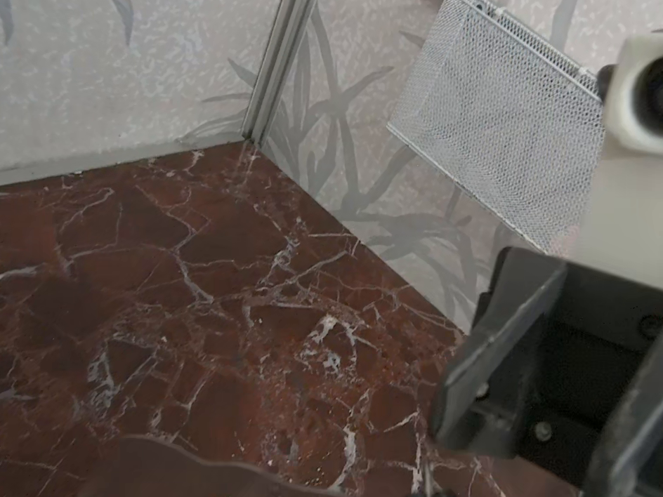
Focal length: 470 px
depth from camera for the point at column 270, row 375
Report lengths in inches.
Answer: Around 20.9 inches.
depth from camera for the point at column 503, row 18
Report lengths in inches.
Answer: Around 22.5 inches.
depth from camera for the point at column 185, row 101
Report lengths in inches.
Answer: Around 30.1 inches.
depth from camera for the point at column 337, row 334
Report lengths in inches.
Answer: Around 23.9 inches.
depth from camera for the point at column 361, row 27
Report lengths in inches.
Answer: Around 28.7 inches.
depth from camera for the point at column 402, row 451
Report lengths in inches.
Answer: Around 20.3 inches.
